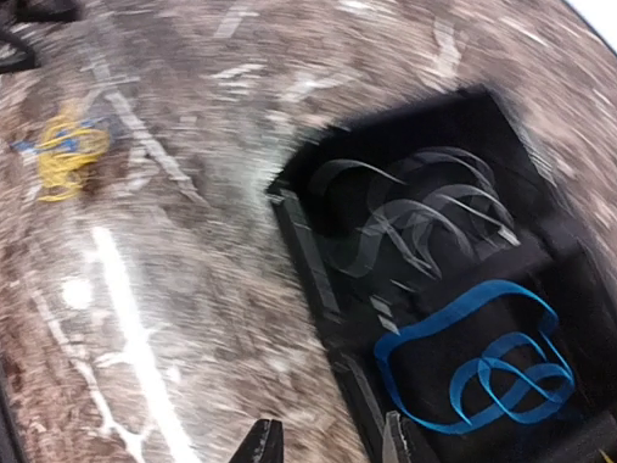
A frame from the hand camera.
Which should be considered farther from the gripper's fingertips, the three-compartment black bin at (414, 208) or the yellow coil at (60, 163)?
yellow coil
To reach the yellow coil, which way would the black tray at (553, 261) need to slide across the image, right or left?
left
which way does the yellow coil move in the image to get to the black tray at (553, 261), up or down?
down
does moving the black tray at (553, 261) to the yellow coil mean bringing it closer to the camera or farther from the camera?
farther
